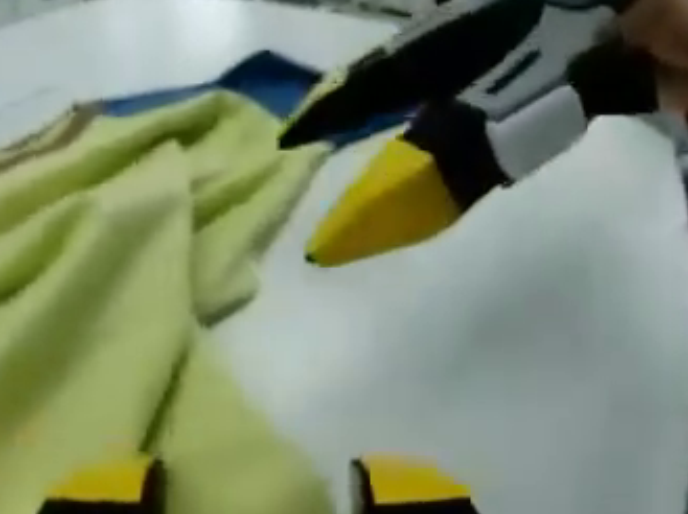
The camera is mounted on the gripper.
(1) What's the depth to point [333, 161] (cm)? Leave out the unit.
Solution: 26.4
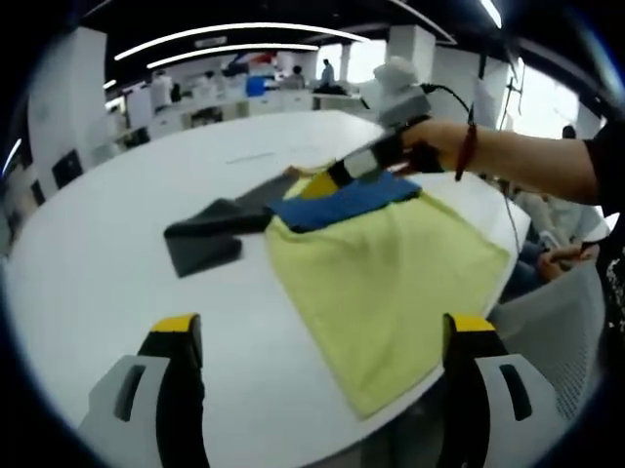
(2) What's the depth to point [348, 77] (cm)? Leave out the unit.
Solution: 469.3
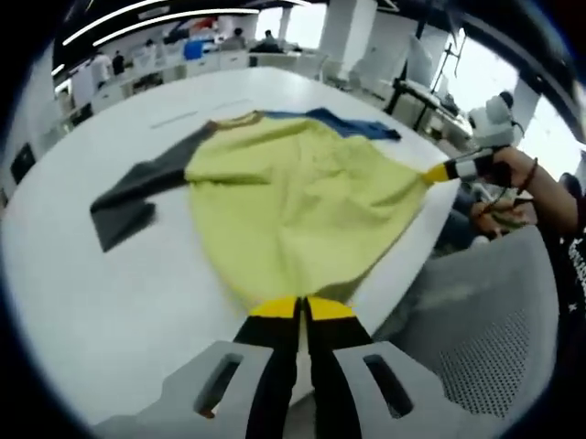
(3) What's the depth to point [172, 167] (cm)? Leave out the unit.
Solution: 24.1
